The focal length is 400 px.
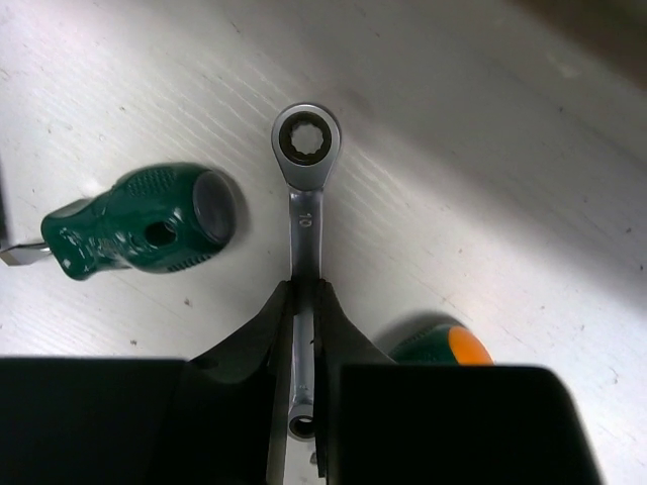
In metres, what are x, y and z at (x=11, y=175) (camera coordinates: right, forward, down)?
(-0.113, 0.141, -0.026)

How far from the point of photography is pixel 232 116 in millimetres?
128

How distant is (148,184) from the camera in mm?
112

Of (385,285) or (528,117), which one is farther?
(385,285)

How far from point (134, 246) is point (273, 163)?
5.1 cm

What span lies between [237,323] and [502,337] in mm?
107

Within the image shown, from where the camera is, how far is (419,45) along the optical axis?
0.12 m

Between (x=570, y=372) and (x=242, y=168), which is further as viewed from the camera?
(x=570, y=372)

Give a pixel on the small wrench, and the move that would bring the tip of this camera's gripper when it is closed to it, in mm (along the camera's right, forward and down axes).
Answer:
[305, 202], offset (0, -16, -32)

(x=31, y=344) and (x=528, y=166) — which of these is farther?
(x=31, y=344)

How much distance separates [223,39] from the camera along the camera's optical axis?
0.12 metres

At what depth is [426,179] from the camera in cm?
13.2

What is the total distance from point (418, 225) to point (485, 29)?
0.06m

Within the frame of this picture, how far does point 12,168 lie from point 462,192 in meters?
0.16

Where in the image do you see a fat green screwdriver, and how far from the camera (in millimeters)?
(142, 222), 111 millimeters

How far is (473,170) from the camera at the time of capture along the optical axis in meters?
0.13

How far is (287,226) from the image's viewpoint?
0.14 metres

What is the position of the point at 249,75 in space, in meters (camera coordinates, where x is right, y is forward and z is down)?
(-0.023, 0.122, -0.054)

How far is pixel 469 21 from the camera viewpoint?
112 mm
